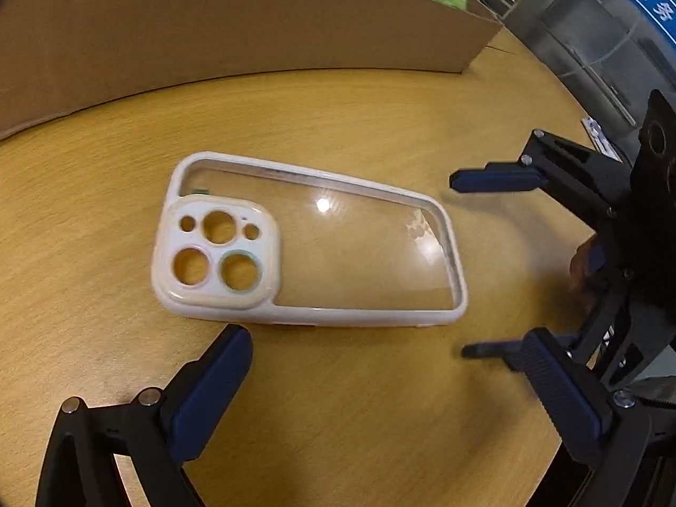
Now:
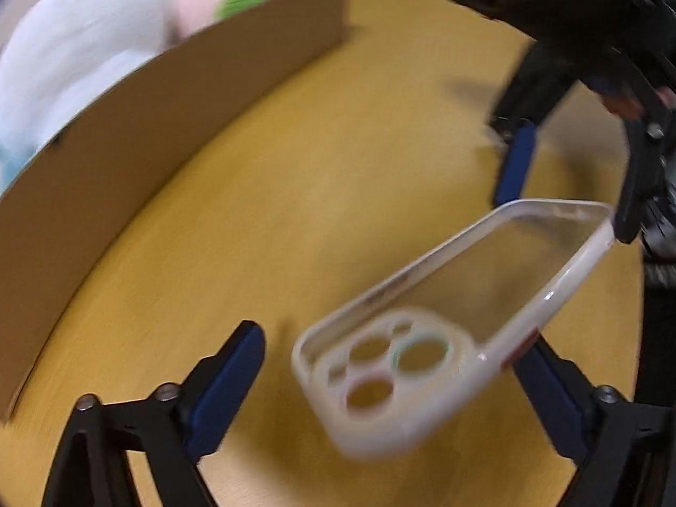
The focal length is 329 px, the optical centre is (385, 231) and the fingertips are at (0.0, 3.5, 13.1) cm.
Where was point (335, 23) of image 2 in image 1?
[468, 58]
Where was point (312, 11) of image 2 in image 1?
[465, 38]
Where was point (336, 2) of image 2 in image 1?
[481, 43]
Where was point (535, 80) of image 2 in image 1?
[584, 177]
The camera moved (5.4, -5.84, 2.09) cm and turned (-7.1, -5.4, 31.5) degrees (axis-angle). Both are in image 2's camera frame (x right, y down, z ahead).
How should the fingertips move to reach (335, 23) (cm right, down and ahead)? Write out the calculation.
Same point in image 1: (468, 58)
Lens distortion: too large to triangulate
Depth by eye ≈ 22.9 cm
Right of the camera ≈ -4.2 cm
Down from the camera ≈ -17.2 cm
Offset = (right, down, depth) - fingertips = (-4.2, -17.2, 22.9) - (0.0, 3.5, 13.1) = (-4.2, -20.7, 9.8) cm
Between the fingers? no
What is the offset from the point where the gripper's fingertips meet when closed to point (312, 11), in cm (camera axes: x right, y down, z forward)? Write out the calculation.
Same point in image 1: (465, 38)
Lens distortion: too large to triangulate
Depth by eye ≈ 19.4 cm
Right of the camera ≈ -5.3 cm
Down from the camera ≈ -15.9 cm
Offset = (right, down, depth) - fingertips = (-5.3, -15.9, 19.4) - (0.0, 3.5, 13.1) = (-5.3, -19.4, 6.3) cm
Between the fingers? no
